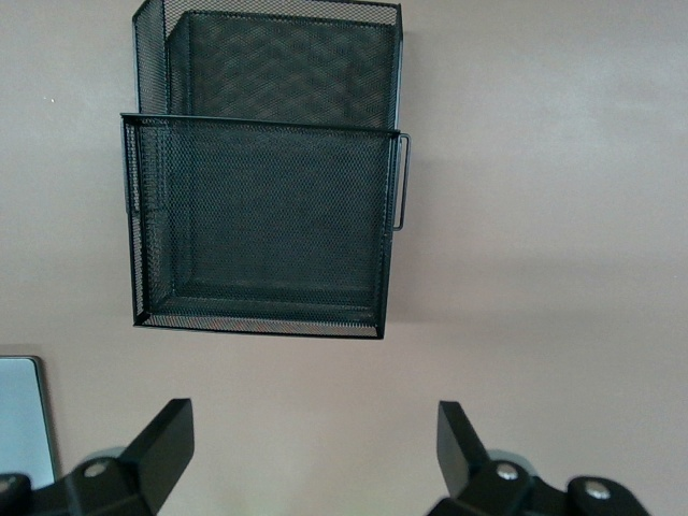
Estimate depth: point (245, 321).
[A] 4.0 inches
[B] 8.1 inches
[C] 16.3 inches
C

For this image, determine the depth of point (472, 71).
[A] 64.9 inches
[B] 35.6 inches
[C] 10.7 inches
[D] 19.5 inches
D

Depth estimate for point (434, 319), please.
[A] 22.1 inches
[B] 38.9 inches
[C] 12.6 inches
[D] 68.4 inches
A

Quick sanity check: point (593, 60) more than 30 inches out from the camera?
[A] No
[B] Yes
A

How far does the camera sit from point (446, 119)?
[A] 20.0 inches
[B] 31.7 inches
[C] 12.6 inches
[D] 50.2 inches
A

